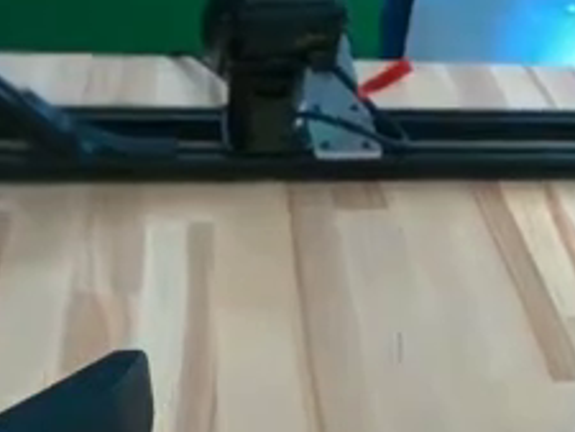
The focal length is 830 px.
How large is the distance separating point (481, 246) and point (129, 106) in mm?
316

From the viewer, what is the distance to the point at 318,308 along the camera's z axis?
0.524 meters

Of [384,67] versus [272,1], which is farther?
[384,67]

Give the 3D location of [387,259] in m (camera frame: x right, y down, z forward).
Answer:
(0.069, 0.030, 0.565)

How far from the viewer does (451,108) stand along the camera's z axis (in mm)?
726

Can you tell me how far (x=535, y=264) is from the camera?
56.7cm

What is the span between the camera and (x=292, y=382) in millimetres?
475

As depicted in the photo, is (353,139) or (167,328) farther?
(353,139)

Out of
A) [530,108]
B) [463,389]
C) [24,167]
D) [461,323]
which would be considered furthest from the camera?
[530,108]

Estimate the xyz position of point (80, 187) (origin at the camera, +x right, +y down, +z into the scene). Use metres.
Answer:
(-0.146, -0.019, 0.613)

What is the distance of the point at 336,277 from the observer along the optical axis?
21.60 inches

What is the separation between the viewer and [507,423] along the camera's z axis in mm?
457

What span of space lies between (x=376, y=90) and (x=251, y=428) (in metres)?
0.384

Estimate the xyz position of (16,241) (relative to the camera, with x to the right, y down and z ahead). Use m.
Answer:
(-0.175, 0.017, 0.563)

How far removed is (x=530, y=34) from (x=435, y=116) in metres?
2.286

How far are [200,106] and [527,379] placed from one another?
14.56 inches

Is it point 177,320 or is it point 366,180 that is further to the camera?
point 366,180

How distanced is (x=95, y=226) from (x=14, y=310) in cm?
9.0

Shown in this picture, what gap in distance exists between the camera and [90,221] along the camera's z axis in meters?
0.584

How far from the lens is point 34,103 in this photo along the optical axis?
58.6cm

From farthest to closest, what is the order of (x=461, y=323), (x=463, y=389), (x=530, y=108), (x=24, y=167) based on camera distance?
1. (x=530, y=108)
2. (x=24, y=167)
3. (x=461, y=323)
4. (x=463, y=389)

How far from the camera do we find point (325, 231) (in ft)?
1.920

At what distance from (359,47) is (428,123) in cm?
100.8
